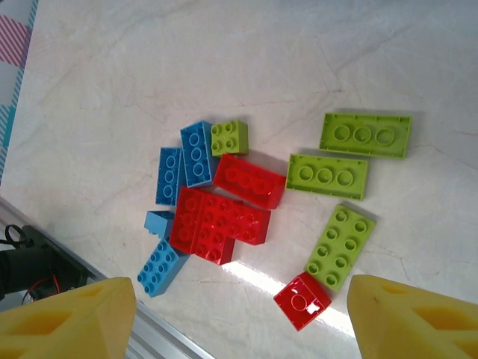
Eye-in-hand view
Can you estimate how wide the lone red square at <302, 300> actually is, in inches? Answer: Around 1.4 in across.
Measured side to side, is the small green square at <229, 138> larger than 3 in? Return a boolean. Answer: False
In terms of depth, which comes first from the camera: the lone red square at <302, 300> or the small green square at <229, 138>? Answer: Pretty sure it's the lone red square.
